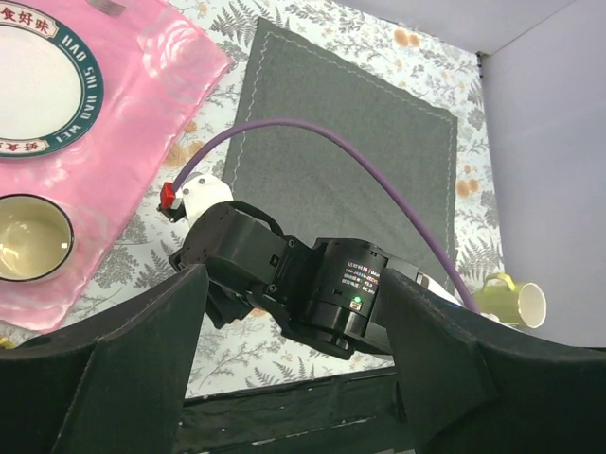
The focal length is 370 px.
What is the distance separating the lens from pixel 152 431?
96 mm

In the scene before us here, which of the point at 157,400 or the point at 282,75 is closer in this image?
the point at 157,400

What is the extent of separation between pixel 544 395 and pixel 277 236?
0.23m

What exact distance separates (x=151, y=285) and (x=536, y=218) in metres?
0.81

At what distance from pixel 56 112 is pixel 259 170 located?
0.929ft

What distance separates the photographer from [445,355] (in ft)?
0.28

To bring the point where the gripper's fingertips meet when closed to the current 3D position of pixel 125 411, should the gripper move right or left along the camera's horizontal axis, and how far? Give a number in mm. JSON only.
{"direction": "left", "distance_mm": 36}

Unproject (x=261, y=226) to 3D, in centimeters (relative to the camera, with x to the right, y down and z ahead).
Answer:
(-2.4, -0.3, 26.7)

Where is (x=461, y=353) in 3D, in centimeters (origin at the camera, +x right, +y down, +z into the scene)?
(3.5, 2.6, 7.7)

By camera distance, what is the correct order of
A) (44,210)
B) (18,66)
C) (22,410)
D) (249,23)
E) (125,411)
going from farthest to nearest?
(249,23)
(18,66)
(44,210)
(125,411)
(22,410)

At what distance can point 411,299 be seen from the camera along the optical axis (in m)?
0.11

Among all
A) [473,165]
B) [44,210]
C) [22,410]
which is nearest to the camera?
[22,410]

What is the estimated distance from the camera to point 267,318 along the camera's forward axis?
1.836ft

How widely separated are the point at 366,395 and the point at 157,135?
0.52 meters

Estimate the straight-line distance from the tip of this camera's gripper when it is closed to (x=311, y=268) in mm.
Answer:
149

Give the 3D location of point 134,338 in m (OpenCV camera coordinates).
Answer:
(-0.037, 0.025, 0.085)

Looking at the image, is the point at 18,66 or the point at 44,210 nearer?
the point at 44,210

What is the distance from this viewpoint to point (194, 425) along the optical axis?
0.49 meters

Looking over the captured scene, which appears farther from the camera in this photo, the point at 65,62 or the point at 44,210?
the point at 65,62

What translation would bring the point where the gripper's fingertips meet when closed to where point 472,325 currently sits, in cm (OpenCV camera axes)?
(4.3, 0.4, -6.2)

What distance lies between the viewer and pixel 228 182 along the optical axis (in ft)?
1.86

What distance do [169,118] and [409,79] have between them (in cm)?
52.7

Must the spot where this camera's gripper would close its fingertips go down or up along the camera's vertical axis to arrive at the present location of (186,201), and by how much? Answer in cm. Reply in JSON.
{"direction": "up", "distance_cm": 4.4}

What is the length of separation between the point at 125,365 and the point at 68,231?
0.38 metres

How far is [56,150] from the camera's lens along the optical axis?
458mm

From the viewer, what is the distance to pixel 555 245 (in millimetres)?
783

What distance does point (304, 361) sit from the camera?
1.888 ft
